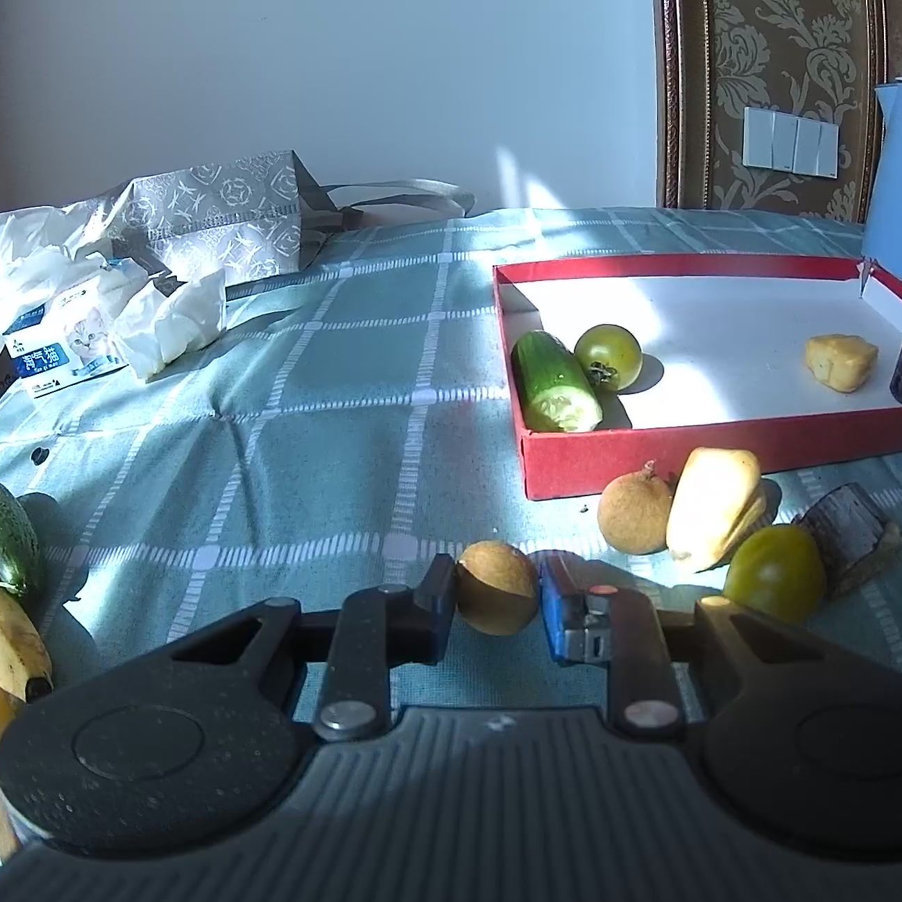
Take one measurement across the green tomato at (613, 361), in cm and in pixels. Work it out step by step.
Physical span ≈ 3.4 cm
Endpoints: (592, 326), (629, 386)
Span in pixels = √((629 − 592)² + (386 − 326)²) = 70 px
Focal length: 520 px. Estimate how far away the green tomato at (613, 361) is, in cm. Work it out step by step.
Distance = focal length × physical span / span in pixels = 520 × 3.4 / 70 = 25.3 cm
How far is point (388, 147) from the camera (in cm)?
63.9
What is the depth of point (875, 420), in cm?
19.1
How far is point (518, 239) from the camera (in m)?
0.47
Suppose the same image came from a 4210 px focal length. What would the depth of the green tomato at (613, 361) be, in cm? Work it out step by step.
Distance = focal length × physical span / span in pixels = 4210 × 3.4 / 70 = 204.5 cm
